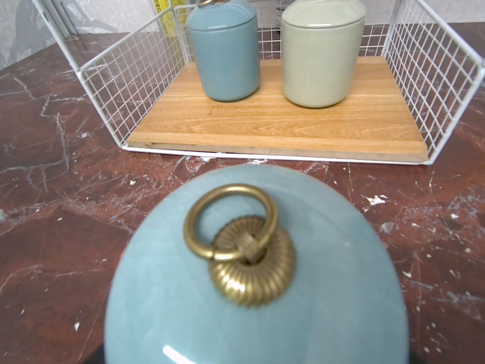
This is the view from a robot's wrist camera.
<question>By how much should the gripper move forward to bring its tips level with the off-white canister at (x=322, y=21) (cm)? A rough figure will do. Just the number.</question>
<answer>16</answer>
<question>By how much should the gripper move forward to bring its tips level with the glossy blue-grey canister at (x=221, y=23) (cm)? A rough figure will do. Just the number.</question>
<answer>19</answer>
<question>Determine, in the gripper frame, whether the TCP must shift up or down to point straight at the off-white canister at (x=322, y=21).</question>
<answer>up</answer>
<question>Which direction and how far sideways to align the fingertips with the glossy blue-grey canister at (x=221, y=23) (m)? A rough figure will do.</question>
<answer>0.03 to the left</answer>
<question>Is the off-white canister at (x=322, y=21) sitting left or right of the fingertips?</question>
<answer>right</answer>
